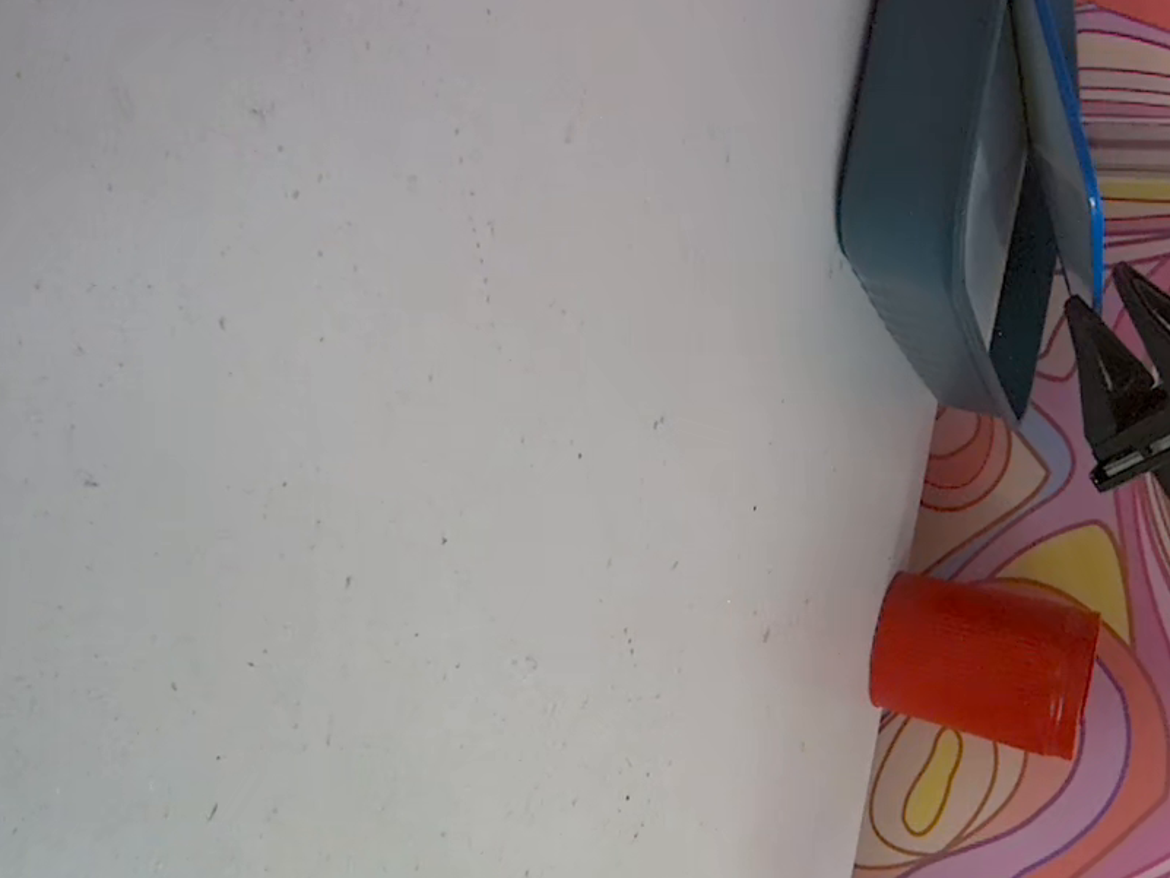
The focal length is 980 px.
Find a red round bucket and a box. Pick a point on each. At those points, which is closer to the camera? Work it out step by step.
Red round bucket: pixel (982, 662), depth ≈ 72.1 cm
Box: pixel (931, 81), depth ≈ 48.4 cm
Depths: 48.4 < 72.1
Closer: box
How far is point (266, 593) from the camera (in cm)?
22.5
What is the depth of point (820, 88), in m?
0.47
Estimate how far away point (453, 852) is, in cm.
30.7
